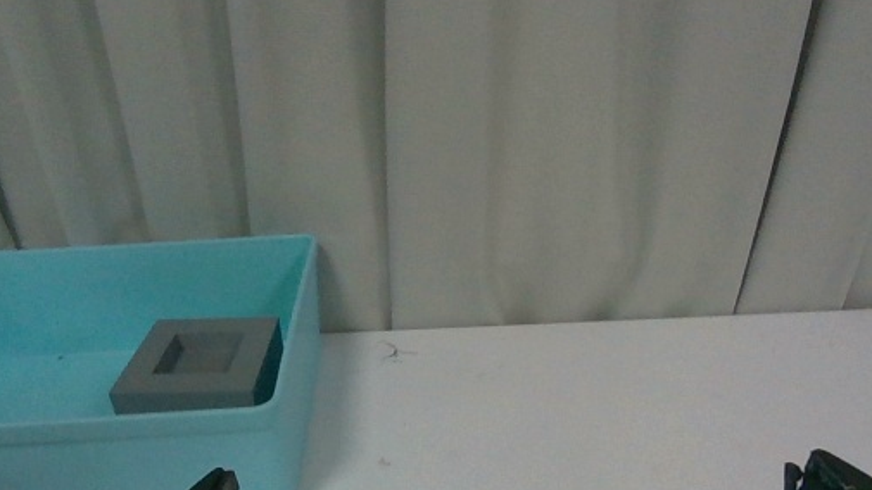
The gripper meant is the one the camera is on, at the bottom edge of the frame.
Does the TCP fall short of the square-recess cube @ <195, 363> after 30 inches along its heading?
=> Nope
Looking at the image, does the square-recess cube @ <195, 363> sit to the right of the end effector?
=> Nope
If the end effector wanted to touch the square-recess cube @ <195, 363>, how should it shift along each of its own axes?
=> Left by 6.7 inches; down by 7.4 inches; forward by 12.2 inches
